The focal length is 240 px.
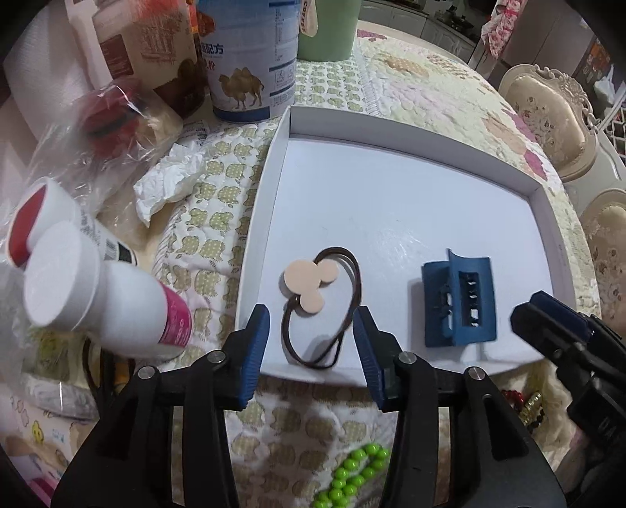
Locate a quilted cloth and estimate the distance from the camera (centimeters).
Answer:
[415,74], 31.8 centimeters

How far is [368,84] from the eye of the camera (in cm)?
27.5

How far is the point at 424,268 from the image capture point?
16.5 cm

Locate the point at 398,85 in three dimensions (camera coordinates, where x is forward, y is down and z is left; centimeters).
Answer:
(28.4, -26.2, -13.8)

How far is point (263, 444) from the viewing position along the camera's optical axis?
0.118m

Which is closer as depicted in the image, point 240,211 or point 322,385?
point 322,385

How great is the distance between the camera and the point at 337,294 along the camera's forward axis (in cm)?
15.8

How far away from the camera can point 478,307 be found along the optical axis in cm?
13.7

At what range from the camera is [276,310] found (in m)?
0.151

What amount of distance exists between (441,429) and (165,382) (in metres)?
0.183

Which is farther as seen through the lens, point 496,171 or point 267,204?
point 496,171

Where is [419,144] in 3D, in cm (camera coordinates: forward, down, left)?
(20.6, -11.2, -11.0)

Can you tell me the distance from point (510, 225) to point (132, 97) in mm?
396

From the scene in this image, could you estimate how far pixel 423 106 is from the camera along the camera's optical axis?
0.267 m

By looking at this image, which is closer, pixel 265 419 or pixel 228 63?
pixel 265 419

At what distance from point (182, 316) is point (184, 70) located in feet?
0.826

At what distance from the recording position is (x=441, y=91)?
0.306m

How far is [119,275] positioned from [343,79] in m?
0.350
